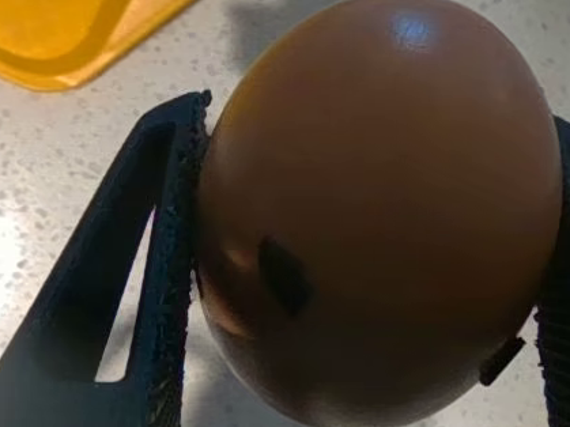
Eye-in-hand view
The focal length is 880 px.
Query: How far away does pixel 46,426 sit from the point where this was shot?
Result: ~7.9 cm.
Query: Given 12 cm, is pixel 302,177 nearer the camera than that?
Result: Yep.
Query: Tell me the distance between the camera and pixel 312,109.
Result: ~9.5 cm.
Query: depth of pixel 351,65
Result: ~9.6 cm.
Query: For this image, is the camera closer to pixel 248,29 or not, when compared with pixel 536,195?
Result: Nope.
Query: what depth is pixel 306,72 at
Result: ~9.8 cm.
